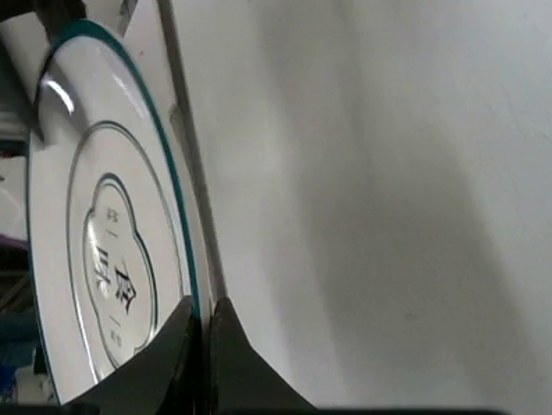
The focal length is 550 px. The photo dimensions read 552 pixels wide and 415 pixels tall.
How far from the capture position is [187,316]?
12.2cm

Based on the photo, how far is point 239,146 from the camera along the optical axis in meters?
0.48

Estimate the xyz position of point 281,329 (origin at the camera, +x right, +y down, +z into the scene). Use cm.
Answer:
(0.4, 9.4, 41.5)

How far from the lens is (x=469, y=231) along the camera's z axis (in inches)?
10.98

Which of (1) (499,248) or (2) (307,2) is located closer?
(1) (499,248)

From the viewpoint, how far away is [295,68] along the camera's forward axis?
1.351ft

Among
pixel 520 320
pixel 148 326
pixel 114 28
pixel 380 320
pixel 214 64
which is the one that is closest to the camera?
pixel 148 326

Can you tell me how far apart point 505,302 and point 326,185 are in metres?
0.15

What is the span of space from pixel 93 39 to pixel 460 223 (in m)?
0.20

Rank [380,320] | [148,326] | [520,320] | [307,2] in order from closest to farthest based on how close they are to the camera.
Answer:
[148,326]
[520,320]
[380,320]
[307,2]

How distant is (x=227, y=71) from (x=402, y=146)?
0.778 feet

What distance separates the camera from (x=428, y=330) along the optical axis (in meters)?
0.30

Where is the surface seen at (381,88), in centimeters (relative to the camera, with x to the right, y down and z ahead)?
(6.2, -7.0, 33.5)

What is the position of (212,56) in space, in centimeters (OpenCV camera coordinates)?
(-6.2, -14.5, 53.3)

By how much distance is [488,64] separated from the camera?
27.5 cm

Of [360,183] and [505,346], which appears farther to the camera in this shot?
[360,183]

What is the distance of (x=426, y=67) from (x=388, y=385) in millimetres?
180

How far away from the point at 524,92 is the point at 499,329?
109mm

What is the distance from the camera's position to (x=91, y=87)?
19.3 centimetres

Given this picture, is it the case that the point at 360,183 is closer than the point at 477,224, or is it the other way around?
the point at 477,224

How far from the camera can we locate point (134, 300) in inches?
7.82

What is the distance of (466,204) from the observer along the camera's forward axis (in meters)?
0.28

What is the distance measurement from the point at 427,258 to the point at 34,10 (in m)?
0.22
